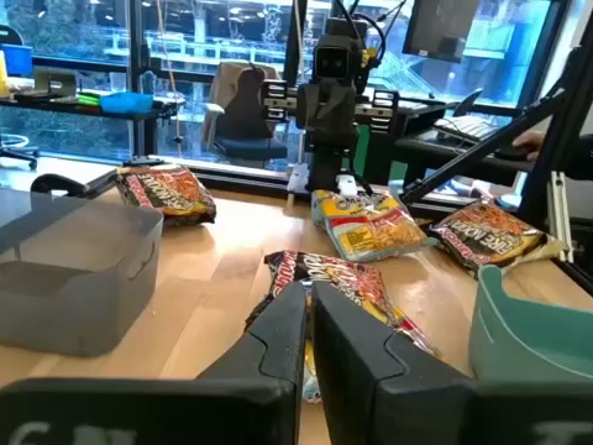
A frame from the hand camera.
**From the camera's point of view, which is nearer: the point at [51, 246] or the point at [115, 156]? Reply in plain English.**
From the camera's viewpoint, the closer of the point at [51, 246] and the point at [115, 156] is the point at [51, 246].

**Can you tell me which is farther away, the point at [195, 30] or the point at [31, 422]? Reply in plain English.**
Between the point at [195, 30] and the point at [31, 422], the object deeper in the scene is the point at [195, 30].

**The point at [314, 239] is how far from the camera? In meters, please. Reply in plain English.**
The estimated depth of the point at [314, 239] from the camera is 0.59 metres.

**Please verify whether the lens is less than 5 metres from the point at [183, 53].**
yes

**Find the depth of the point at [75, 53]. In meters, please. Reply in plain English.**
The depth of the point at [75, 53] is 3.20 metres.

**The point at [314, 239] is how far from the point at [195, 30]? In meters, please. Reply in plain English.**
In the real scene, the point at [195, 30] and the point at [314, 239] are separated by 3.08 metres, point to point.

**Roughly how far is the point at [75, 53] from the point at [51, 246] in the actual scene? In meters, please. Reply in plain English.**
The actual distance between the point at [75, 53] and the point at [51, 246] is close to 3.51 metres.

